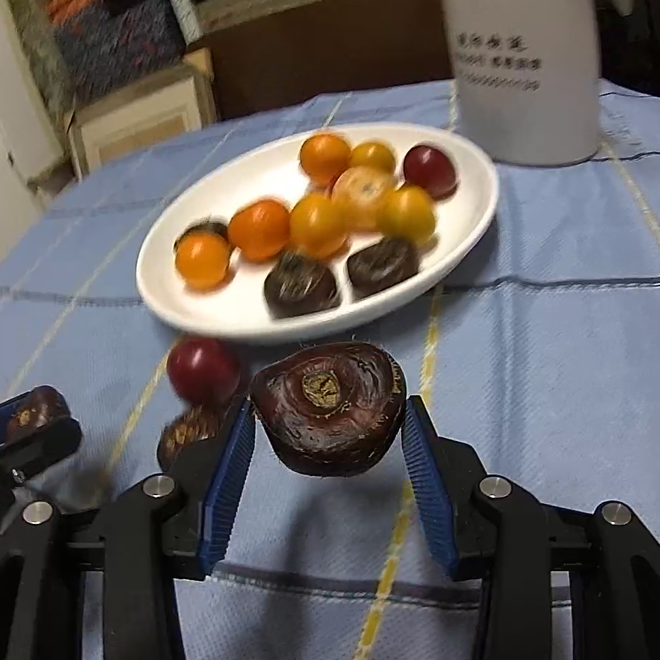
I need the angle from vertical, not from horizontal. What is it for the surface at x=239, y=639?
90°
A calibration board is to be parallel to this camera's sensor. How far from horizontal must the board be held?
45°
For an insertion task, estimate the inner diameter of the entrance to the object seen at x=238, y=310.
24.8 centimetres
